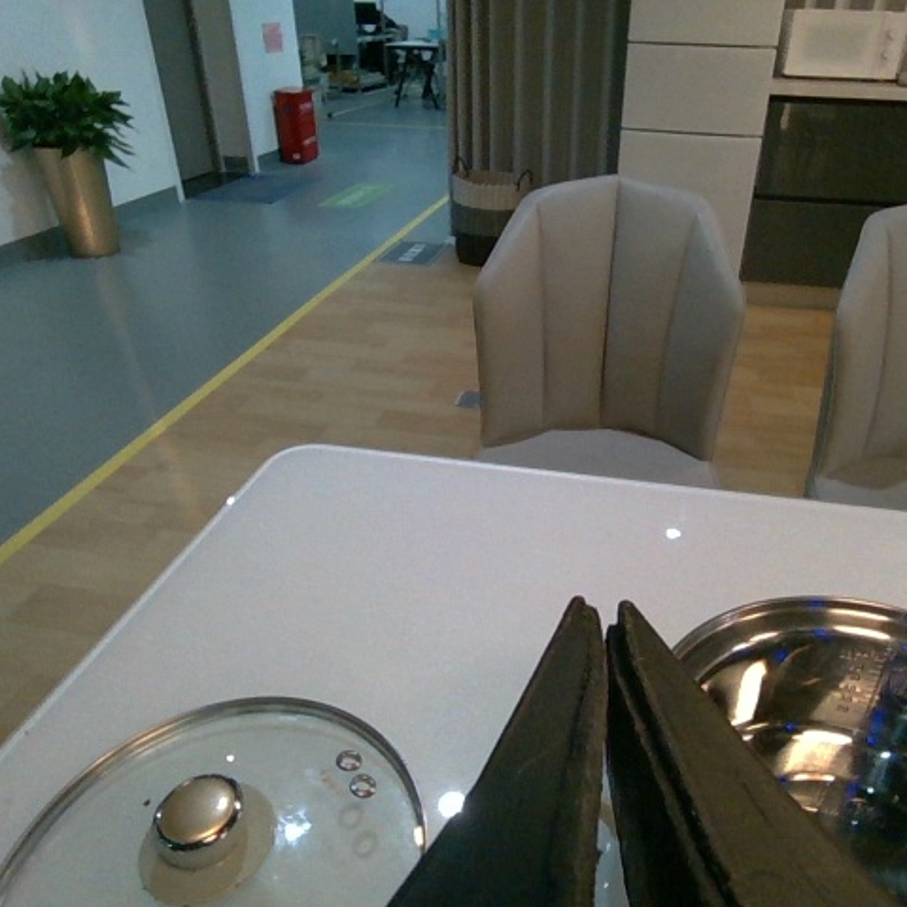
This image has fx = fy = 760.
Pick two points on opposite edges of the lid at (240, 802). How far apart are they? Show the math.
Actual size ≈ 22.7 cm
Opposite edges: (51, 802), (418, 802)
Size in pixels = 418 − 51 = 367 px
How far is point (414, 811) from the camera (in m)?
0.47
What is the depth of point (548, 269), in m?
1.39
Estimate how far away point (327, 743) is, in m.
0.51
